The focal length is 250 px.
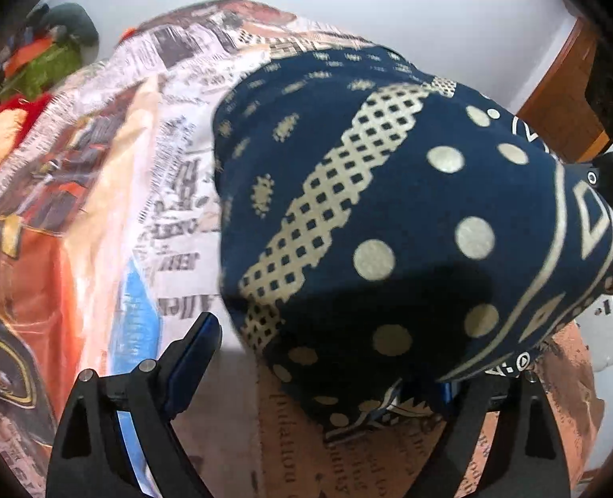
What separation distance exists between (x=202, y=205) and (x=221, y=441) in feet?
0.53

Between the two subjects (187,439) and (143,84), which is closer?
(187,439)

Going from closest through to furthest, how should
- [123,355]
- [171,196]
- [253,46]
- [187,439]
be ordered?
[187,439] → [123,355] → [171,196] → [253,46]

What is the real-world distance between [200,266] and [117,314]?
76 mm

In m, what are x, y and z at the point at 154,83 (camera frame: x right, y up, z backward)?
(-0.179, 0.195, -0.196)

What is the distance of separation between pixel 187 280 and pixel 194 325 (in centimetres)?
5.8

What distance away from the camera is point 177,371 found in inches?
2.55

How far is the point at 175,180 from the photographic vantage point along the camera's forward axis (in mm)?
190

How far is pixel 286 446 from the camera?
83mm

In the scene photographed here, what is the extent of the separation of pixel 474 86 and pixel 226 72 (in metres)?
1.92

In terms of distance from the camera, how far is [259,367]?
10.9 cm

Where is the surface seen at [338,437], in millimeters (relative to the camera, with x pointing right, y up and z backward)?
(15, -88, -89)

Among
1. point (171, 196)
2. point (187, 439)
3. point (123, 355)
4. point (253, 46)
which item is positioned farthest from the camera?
point (253, 46)

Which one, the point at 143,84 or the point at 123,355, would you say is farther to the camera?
the point at 143,84

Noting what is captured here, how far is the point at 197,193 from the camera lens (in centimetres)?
18.4

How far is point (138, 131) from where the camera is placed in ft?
0.65

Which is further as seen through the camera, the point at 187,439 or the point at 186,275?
the point at 186,275

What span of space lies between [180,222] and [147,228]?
32 mm

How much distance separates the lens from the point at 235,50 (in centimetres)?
31.1

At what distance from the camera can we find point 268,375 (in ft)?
0.35

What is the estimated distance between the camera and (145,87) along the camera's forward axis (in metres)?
0.19

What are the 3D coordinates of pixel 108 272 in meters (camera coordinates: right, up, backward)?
(-0.159, -0.019, -0.149)

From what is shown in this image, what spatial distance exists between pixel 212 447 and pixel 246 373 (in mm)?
43
